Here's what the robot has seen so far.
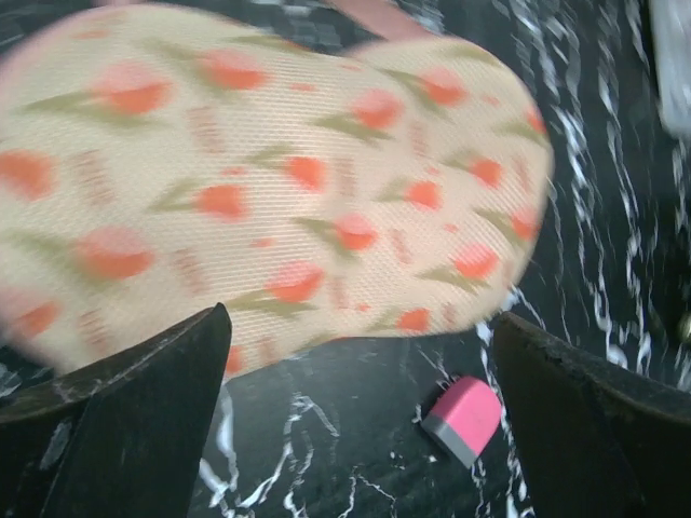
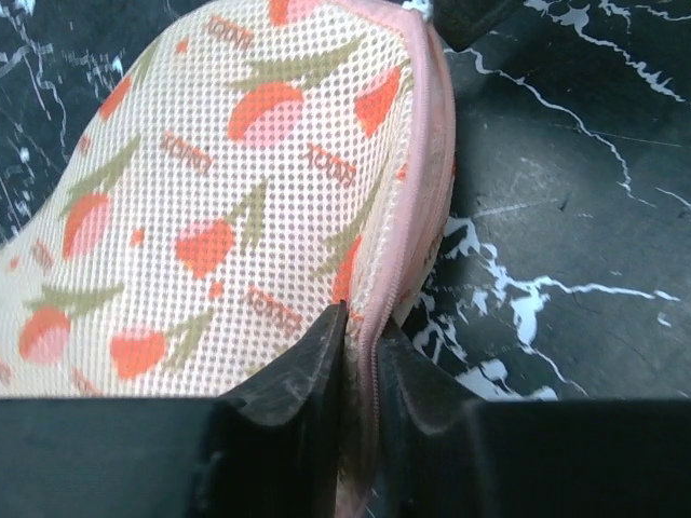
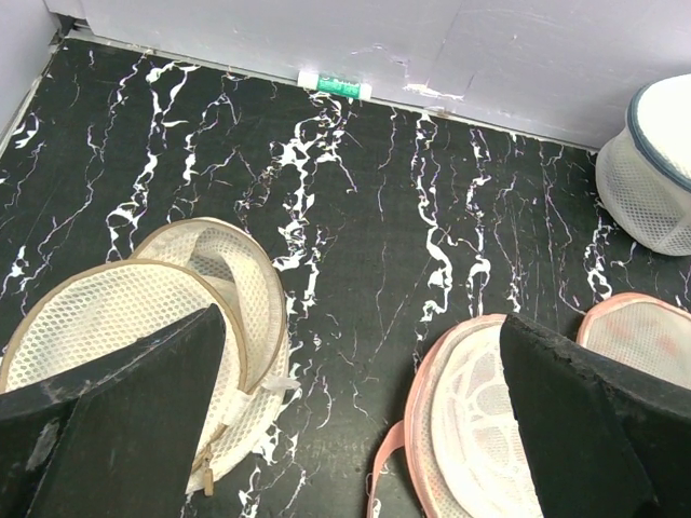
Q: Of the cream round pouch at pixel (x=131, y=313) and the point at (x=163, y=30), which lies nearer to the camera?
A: The cream round pouch at pixel (x=131, y=313).
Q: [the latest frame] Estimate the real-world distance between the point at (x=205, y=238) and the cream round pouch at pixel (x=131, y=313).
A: 75 millimeters.
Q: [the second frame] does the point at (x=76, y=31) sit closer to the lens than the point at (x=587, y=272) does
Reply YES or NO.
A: NO.
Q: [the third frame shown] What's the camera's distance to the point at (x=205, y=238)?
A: 358 millimeters.
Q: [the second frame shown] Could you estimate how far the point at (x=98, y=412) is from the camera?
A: 34 millimeters.
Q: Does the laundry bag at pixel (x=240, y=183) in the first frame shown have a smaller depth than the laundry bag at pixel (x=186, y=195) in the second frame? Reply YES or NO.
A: NO.
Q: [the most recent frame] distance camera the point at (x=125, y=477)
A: 93 millimeters.
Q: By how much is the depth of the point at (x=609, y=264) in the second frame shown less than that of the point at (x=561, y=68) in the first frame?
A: 224 millimeters.
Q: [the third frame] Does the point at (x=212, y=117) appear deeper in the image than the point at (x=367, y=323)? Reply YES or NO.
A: YES.
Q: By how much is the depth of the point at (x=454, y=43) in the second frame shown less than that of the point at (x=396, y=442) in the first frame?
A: 170 millimeters.
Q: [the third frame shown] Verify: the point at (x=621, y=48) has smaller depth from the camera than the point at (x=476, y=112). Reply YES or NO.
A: YES.
